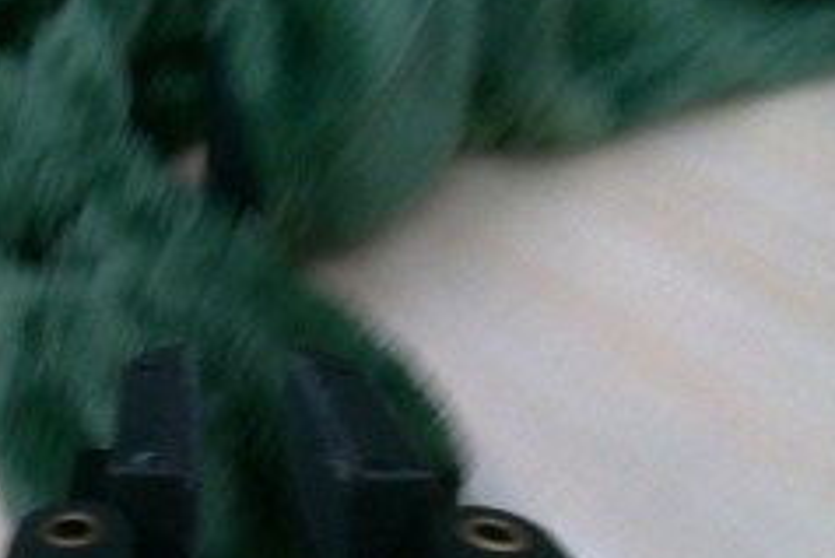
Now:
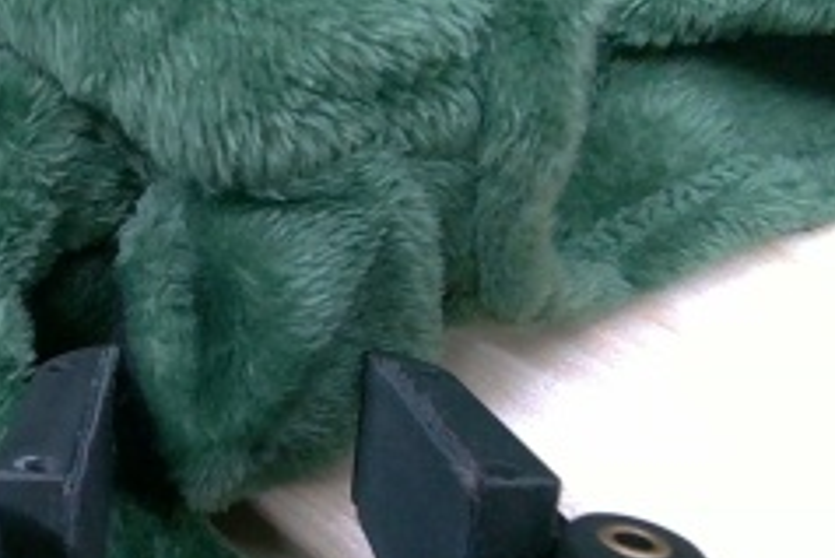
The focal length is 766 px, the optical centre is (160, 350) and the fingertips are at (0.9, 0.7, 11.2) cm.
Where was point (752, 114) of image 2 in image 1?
out of view
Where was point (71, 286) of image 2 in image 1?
[164, 79]
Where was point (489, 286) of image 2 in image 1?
[507, 77]
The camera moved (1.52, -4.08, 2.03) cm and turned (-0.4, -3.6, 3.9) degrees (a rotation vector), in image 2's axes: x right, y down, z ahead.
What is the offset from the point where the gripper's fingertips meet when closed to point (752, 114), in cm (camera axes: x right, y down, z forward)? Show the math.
Same point in image 1: out of view, so can't triangulate
Estimated depth ≈ 13.8 cm
Right of the camera = (x − centre x) × depth ÷ focal length = (752 − 160) × 13.8 ÷ 766 = 10.7 cm
Down from the camera = (y − centre y) × depth ÷ focal length = (114 − 350) × 13.8 ÷ 766 = -4.3 cm
From the fingertips = (right, down, depth) − fingertips = (10.7, -4.3, 13.8) − (0.9, 0.7, 11.2) = (9.8, -5.0, 2.6) cm
Would the fingertips close on that exact spot? no
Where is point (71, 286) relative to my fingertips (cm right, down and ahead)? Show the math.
Same point in image 1: (164, 79)
Lens distortion: small
With the camera's turn undone = (164, 79) rotated by (0.4, 3.6, -3.9) degrees = (194, 71)
Shift in y = 71 − 286 = -215 px
Pixels from centre = 71 − 350 = -279 px
Depth = (focal length × move down − pixels from centre × move ahead) ÷ shift = (766 × (-4.08) − (-279) × 2.03) ÷ (-215) = (-3125.28 − (-566.37)) ÷ (-215) = -2558.91 ÷ (-215) = 11.9 cm
Right of the camera = (x − centre x) × depth ÷ focal length = (71 − 160) × 11.9 ÷ 766 = -1.4 cm
Down from the camera = (y − centre y) × depth ÷ focal length = (286 − 350) × 11.9 ÷ 766 = -1.0 cm
From the fingertips = (right, down, depth) − fingertips = (-1.4, -1.0, 11.9) − (0.9, 0.7, 11.2) = (-2.3, -1.7, 0.7) cm
Would the fingertips close on that exact spot? maybe
